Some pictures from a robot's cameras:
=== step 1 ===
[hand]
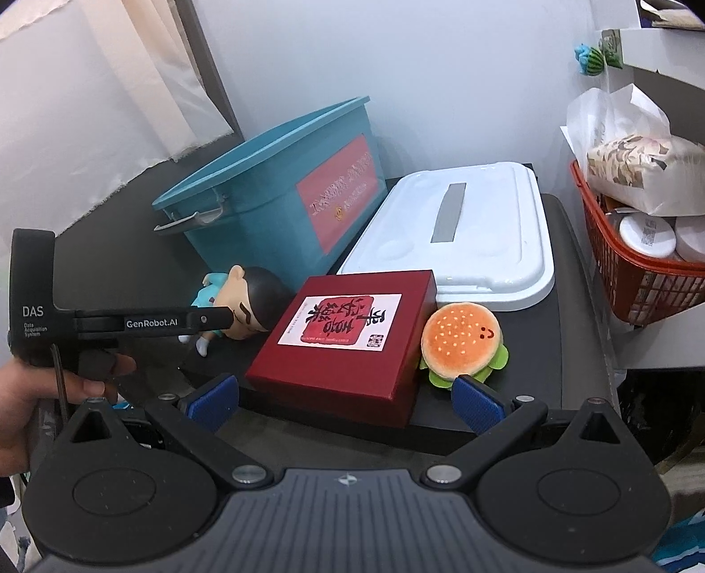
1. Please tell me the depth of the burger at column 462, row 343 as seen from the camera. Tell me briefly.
It's 18.8 centimeters away.
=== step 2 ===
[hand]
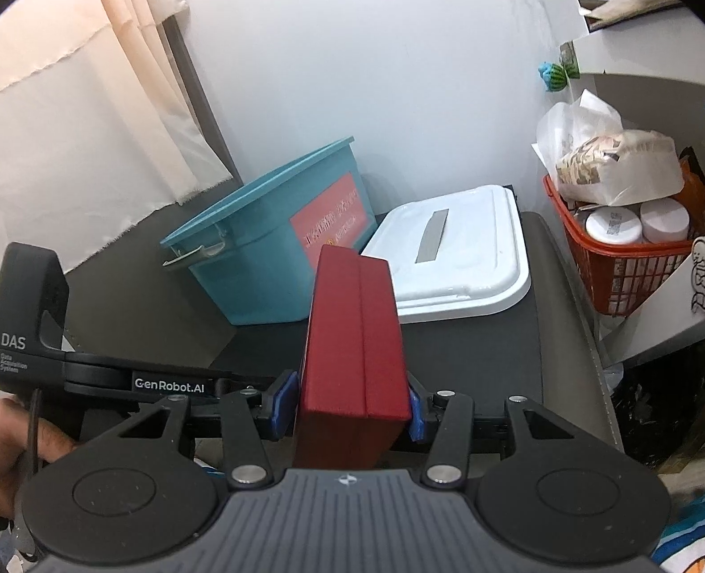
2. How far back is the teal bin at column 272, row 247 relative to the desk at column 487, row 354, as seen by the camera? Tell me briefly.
My estimate is 9.9 centimeters.
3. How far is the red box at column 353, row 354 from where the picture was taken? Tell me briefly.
I'd estimate 12.0 centimeters.
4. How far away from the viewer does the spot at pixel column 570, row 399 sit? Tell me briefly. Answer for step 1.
Around 20.5 centimeters.
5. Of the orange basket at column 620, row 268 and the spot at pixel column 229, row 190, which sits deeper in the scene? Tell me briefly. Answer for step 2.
The farther one is the spot at pixel column 229, row 190.
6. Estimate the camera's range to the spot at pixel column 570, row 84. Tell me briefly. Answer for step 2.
About 29.3 centimeters.
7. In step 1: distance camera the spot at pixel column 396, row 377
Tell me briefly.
The spot at pixel column 396, row 377 sits about 17.5 centimeters away.
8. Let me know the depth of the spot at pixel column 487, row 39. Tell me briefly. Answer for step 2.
The spot at pixel column 487, row 39 sits about 34.3 centimeters away.
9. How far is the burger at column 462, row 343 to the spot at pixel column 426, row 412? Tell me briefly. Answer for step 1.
Roughly 4.8 centimeters in a straight line.
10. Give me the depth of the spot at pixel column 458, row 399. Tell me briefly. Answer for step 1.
That's 12.0 centimeters.
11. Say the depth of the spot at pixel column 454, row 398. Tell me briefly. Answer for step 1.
Roughly 12.4 centimeters.
